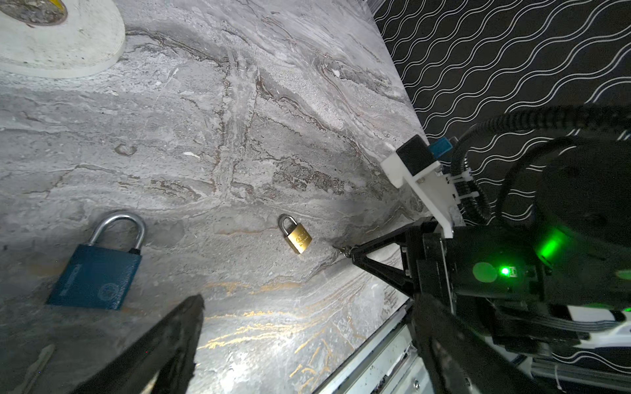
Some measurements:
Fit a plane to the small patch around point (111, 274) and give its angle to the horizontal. 1 deg
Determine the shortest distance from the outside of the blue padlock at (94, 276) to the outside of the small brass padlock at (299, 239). 12.3 cm
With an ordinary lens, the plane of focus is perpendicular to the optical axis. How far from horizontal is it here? 42 deg
